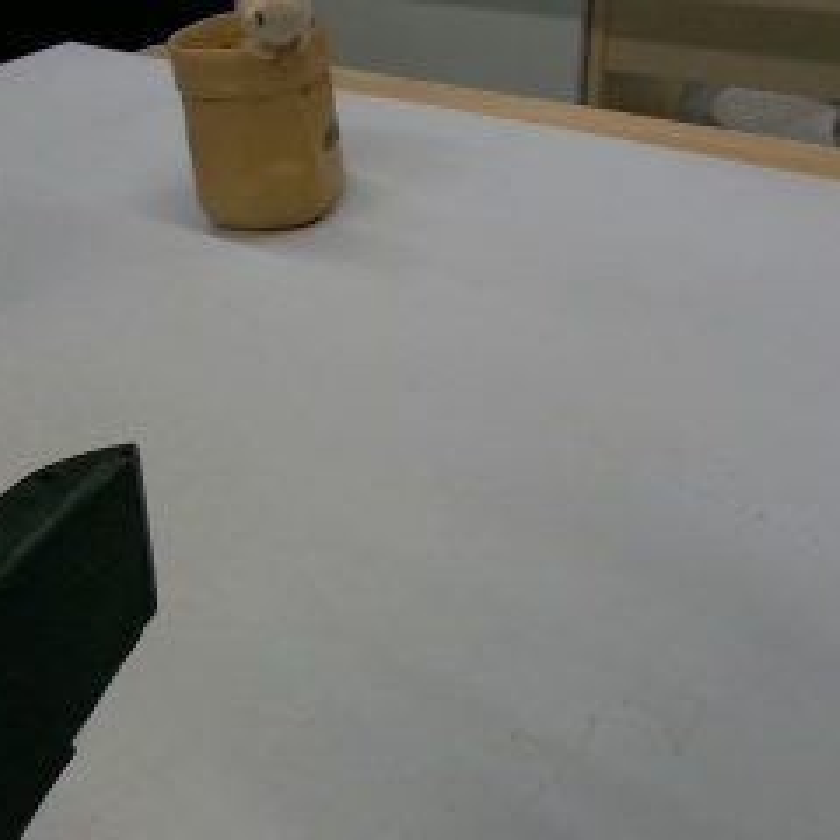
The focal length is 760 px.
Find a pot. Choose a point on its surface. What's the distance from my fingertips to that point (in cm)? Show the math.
Where the fingertips would meet: at (499, 463), depth ≈ 11.2 cm
Pot: at (257, 124), depth ≈ 32.0 cm
Forward = object depth - fingertip depth = 32.0 - 11.2 = 20.8 cm
Right of the fingertips ≈ -8.6 cm
Down from the fingertips ≈ -13.1 cm
Total distance = √(forward² + right² + down²) = √(20.8² + (-8.6)² + (-13.1)²) = 26.0 cm
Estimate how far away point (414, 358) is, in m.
0.271
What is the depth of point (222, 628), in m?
0.190
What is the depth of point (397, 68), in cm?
159.8
